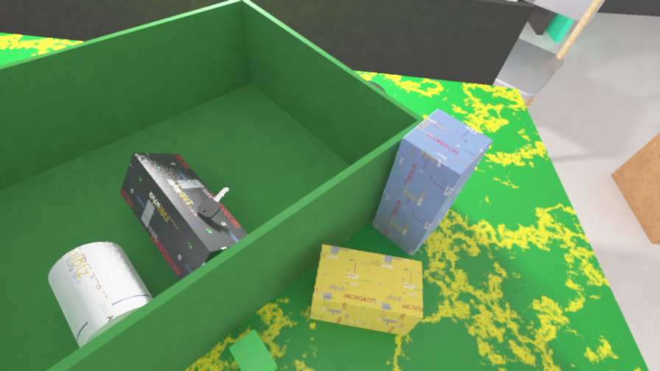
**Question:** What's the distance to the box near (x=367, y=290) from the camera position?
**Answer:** 380 mm

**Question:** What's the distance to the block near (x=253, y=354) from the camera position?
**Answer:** 377 mm

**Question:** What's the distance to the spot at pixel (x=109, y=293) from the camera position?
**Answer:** 353 mm

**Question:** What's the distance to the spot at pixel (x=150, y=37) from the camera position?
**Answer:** 514 mm

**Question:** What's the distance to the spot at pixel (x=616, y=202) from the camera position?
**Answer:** 1645 mm

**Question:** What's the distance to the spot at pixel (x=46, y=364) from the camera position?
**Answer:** 374 mm

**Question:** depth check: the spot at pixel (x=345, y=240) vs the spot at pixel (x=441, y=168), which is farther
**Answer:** the spot at pixel (x=345, y=240)

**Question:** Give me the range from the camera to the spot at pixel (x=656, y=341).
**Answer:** 1243 mm

